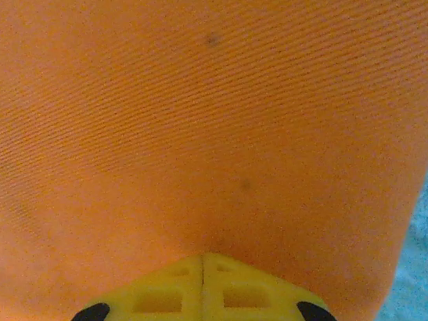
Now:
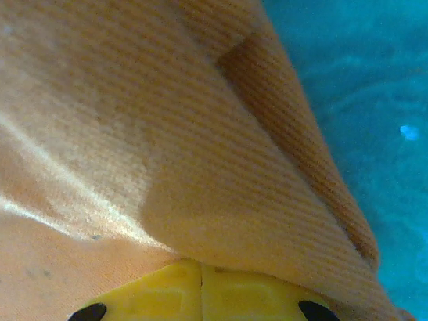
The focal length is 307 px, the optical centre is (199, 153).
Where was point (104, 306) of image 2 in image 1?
on the gripper
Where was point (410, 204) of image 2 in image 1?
out of view
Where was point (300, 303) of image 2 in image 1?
on the gripper
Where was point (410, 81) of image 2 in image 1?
out of view
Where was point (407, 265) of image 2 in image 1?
out of view
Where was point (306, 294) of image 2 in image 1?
on the gripper
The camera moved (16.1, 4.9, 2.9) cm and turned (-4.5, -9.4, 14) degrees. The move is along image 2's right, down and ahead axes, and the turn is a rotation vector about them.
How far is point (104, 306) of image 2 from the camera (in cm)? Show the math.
Match in image 1: it moves with the camera, so can't triangulate
Depth by eye ≈ 6.3 cm
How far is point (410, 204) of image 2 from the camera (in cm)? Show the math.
Match in image 1: out of view, so can't triangulate
Depth by eye ≈ 7.3 cm
